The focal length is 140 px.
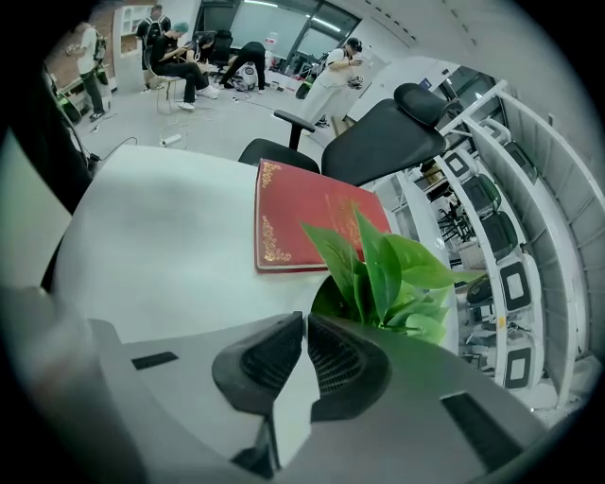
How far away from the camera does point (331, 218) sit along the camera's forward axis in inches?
8.44

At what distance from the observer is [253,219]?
21.3 cm

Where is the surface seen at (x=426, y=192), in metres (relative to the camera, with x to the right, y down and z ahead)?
(1.465, -0.605, 1.349)

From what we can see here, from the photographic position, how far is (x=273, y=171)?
0.659 feet

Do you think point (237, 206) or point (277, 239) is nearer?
point (277, 239)

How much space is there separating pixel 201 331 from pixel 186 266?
0.082 meters

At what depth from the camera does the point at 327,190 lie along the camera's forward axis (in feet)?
0.783

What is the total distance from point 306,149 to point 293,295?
6.867 feet

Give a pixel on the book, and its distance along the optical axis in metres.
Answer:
(308, 214), 0.197 metres

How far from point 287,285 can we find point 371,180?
0.472 meters

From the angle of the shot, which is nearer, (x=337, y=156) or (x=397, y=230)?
(x=337, y=156)

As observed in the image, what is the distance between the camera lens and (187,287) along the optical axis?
5.60 inches

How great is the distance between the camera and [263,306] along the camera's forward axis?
17.5 centimetres

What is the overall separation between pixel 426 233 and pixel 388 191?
1.193 meters

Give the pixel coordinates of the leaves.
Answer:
(392, 274)

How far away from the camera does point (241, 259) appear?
18.5 centimetres

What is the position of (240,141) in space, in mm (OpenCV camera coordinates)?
(-679, -1085, 1264)

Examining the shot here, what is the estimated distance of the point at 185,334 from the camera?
122mm

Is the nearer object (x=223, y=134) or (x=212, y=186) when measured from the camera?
(x=212, y=186)
